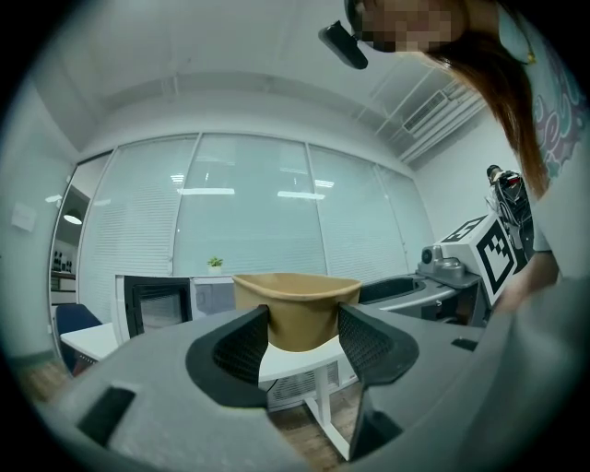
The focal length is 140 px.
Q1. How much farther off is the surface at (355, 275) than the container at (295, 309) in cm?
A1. 99 cm

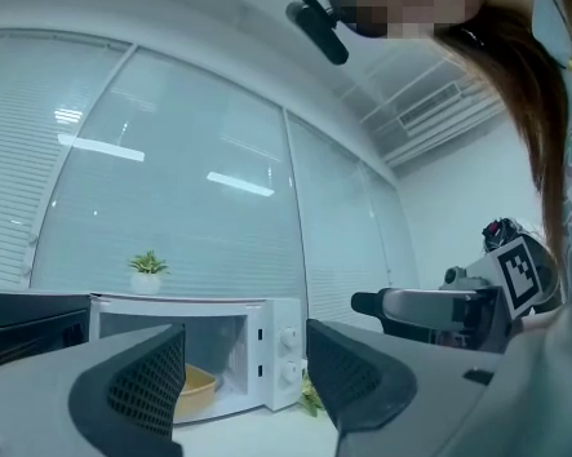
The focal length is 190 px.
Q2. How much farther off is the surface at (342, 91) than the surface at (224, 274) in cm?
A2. 160 cm

